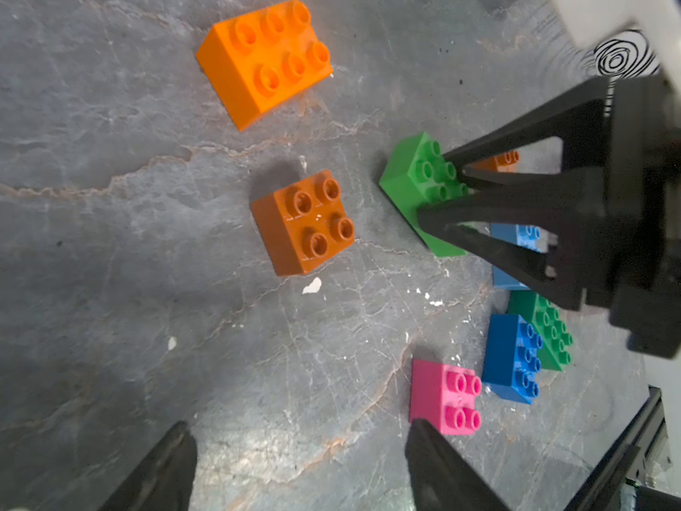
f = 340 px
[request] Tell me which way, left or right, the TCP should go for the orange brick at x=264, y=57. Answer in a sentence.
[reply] With the gripper as reference, the orange brick at x=264, y=57 sits to the left.
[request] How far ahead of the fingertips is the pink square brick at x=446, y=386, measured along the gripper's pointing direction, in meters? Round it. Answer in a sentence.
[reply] Ignoring sideways offset, the pink square brick at x=446, y=386 is ahead of the fingertips along the approach axis by 0.06 m.
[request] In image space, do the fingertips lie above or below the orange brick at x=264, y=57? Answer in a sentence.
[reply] The fingertips appear below the orange brick at x=264, y=57 in the photo.
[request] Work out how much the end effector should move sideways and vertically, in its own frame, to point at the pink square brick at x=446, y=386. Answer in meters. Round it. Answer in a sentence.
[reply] Aligning the claw with the pink square brick at x=446, y=386 in gripper coordinates takes 0.08 m to the right and 0.05 m down.
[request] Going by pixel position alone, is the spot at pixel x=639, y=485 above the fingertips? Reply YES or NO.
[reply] NO.
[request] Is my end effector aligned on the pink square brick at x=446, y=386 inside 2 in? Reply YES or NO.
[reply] NO
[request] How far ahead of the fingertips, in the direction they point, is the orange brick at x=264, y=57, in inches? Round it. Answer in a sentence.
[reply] In the gripper's forward direction, the gap from the tips to the orange brick at x=264, y=57 measures 3 in.
